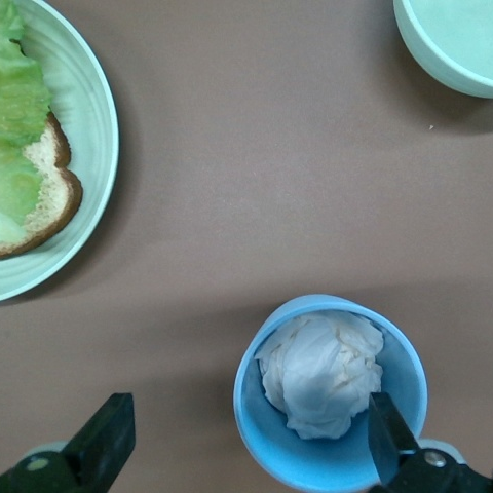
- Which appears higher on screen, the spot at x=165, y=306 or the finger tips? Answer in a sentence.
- The spot at x=165, y=306 is higher in the photo.
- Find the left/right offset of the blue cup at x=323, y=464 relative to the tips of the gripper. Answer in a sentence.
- The lateral shift required before the jaws line up with the blue cup at x=323, y=464 is 31 millimetres to the right.
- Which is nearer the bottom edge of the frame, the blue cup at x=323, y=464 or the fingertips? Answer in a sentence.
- The blue cup at x=323, y=464 is closer to the bottom edge than the fingertips.
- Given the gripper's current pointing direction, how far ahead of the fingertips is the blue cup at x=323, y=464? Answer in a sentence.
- The forward offset of the blue cup at x=323, y=464 from the gripper's fingertips along the gripper's axis is 14 millimetres.
